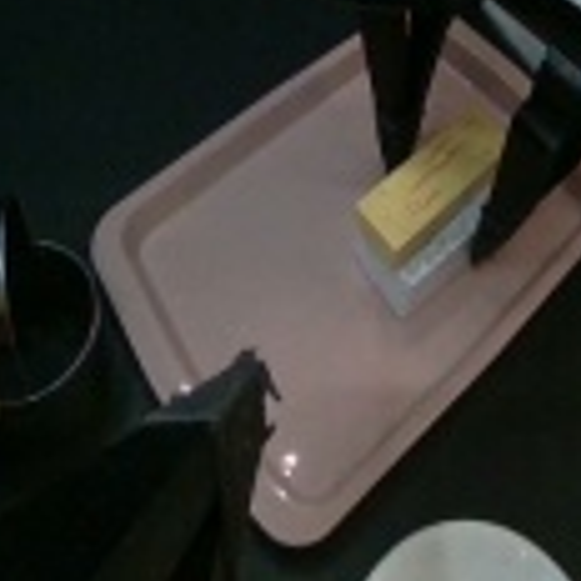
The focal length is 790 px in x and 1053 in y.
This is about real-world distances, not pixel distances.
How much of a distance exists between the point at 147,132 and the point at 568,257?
0.789ft

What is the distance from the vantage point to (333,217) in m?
0.423

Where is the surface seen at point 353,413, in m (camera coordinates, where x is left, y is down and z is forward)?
(-0.030, 0.043, 0.368)

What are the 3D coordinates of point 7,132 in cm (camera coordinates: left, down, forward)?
(15.5, -6.6, 46.4)

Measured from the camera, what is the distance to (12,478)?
1.190ft

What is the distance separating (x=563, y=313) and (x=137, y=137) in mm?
247

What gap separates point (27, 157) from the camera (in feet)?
1.497

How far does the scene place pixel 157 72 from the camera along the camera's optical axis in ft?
1.579

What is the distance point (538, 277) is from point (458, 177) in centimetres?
7.1

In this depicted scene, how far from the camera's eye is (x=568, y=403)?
368 millimetres

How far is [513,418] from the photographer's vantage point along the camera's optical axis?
1.201 feet

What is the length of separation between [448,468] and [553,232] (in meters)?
0.124

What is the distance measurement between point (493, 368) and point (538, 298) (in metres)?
0.040

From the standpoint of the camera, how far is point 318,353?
0.386 metres

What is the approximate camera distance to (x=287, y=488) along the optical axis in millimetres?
354

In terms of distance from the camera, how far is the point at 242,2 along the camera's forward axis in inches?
19.89

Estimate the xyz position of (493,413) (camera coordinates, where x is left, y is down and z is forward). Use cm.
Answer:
(-9.7, 4.4, 36.8)
